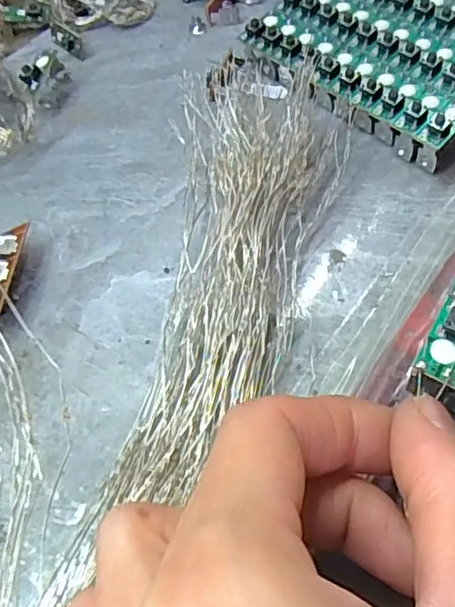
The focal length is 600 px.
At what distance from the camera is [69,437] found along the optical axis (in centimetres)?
17.0

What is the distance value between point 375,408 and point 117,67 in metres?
0.19

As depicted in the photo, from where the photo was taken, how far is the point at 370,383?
165 mm

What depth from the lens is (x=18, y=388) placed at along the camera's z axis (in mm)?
178

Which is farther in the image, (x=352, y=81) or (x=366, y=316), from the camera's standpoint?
(x=352, y=81)

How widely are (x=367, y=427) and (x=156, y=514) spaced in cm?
4.7

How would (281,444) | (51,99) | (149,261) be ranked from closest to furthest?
(281,444) → (149,261) → (51,99)

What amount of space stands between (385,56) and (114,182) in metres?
0.11

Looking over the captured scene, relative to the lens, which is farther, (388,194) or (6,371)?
(388,194)

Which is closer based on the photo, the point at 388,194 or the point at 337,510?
the point at 337,510

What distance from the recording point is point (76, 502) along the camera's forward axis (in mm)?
161

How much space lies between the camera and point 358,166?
0.21 meters

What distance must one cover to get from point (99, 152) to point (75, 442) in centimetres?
10.9

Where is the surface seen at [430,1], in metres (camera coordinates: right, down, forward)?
(0.077, -0.115, 0.219)

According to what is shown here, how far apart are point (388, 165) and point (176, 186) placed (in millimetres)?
75

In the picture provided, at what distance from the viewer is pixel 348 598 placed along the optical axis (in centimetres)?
8.4

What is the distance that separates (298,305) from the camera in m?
0.18

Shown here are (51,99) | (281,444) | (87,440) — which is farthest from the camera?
(51,99)

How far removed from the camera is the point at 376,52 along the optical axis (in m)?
0.21

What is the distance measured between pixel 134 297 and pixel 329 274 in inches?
2.44

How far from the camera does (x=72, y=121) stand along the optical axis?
23.3 cm

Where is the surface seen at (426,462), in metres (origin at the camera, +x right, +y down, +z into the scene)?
(0.036, 0.028, 0.109)

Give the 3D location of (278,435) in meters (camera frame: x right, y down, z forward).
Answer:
(0.009, 0.023, 0.109)
